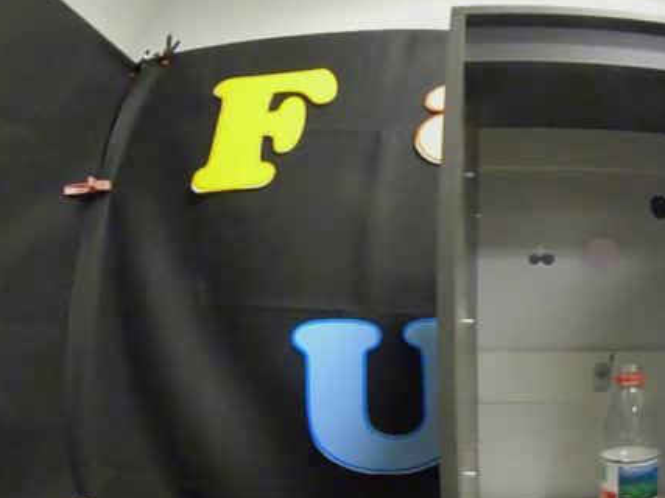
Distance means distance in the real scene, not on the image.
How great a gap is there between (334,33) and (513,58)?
2.388 ft

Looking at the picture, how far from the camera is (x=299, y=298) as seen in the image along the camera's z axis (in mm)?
887

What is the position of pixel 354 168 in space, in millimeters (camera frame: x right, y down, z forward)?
(34, -171, 937)

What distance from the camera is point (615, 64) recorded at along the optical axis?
16.40 inches

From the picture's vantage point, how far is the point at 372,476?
0.773 metres

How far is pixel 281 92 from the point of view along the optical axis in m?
1.028

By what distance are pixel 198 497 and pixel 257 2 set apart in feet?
4.212

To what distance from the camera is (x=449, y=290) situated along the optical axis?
37.5cm

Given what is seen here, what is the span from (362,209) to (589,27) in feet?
1.810

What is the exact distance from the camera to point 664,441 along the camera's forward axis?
49.6 cm

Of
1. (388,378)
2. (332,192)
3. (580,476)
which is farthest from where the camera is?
(332,192)

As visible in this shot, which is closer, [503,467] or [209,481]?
[503,467]

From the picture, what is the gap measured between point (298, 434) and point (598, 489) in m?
0.516

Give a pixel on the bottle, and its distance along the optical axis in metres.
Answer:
(629, 467), 0.358 metres

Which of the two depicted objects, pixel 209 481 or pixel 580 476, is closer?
pixel 580 476

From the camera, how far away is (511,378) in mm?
588

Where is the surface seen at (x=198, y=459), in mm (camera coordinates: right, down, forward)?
(-285, 428, 858)

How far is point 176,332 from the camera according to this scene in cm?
92.7
